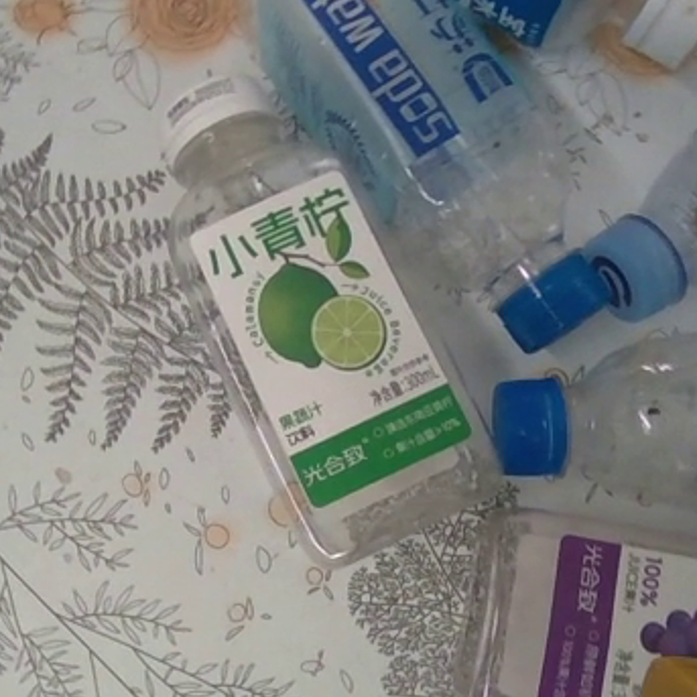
> Work out how long the lime juice bottle is.
15.5 centimetres
